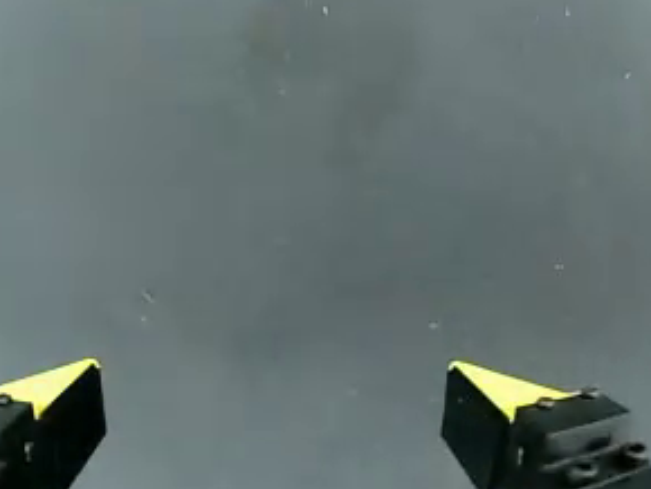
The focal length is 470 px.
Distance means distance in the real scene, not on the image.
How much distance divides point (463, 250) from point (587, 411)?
8.0cm

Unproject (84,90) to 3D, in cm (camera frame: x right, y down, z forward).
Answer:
(-10.6, -6.7, 18.2)

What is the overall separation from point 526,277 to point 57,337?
189 millimetres

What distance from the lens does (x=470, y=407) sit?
10.6 centimetres

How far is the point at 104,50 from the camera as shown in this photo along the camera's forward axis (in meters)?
0.180

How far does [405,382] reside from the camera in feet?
0.512

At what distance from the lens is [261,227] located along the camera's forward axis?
16.6 centimetres

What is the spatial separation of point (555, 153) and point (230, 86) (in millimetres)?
122

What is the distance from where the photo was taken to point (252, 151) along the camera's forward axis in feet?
0.548

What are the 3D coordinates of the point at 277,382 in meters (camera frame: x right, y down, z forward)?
(-0.016, 0.050, 0.164)

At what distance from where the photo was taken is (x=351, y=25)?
0.161m

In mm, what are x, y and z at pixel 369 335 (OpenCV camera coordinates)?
(15, 31, 159)

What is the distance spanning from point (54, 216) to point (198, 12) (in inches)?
4.29

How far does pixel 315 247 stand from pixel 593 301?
0.101 m

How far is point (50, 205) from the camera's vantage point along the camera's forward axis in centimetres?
18.4

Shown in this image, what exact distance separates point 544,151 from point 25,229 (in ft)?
0.716

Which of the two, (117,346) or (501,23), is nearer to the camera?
(501,23)

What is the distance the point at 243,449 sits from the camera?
0.543 feet

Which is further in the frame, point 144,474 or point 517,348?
point 144,474

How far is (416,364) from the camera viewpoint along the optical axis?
0.156 m
